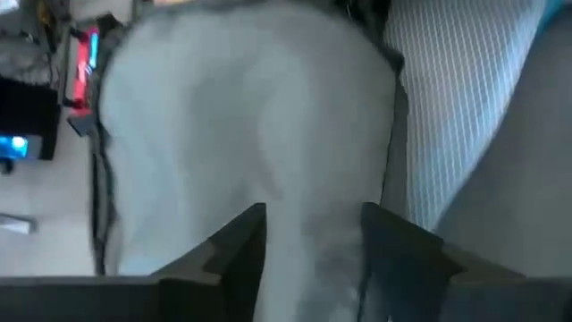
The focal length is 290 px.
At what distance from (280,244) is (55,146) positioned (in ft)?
8.182

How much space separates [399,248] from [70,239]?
7.789 ft

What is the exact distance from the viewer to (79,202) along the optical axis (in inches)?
73.66

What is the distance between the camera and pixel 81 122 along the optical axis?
4.221 feet

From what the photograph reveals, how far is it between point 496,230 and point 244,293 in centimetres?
25.5

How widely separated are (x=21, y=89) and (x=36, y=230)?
967mm

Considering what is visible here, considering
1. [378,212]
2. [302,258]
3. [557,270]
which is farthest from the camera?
[557,270]

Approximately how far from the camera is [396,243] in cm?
7.8

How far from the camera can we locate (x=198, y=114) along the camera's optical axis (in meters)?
0.149

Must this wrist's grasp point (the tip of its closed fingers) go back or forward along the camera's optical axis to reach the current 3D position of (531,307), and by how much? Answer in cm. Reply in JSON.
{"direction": "back", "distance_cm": 6.9}

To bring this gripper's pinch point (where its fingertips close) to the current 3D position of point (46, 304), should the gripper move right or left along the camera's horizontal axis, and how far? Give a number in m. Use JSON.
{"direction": "left", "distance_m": 0.040}

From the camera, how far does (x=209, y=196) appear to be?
14.7 centimetres

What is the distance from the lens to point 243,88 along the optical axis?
0.479 feet

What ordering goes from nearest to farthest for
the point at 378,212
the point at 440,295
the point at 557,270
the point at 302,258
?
the point at 440,295
the point at 378,212
the point at 302,258
the point at 557,270

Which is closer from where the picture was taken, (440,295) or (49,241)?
(440,295)

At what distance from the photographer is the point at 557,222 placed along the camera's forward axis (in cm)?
22.8

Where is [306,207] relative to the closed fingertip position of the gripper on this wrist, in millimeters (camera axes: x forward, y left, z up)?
(22, 2, -1)

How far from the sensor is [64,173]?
1.952 metres

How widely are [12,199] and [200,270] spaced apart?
9.698ft

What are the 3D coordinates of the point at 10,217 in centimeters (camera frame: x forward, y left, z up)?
(213.3, 207.0, -40.1)

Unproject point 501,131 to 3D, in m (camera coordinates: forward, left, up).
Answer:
(0.248, -0.184, 0.028)

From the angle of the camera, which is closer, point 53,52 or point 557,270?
point 557,270

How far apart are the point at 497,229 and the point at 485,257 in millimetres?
26

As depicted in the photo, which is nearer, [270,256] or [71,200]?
[270,256]

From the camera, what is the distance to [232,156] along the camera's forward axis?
14.7cm

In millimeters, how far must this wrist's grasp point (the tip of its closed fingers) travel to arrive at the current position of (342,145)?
40

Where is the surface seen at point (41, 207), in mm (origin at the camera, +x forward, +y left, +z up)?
(2026, 1748, -306)
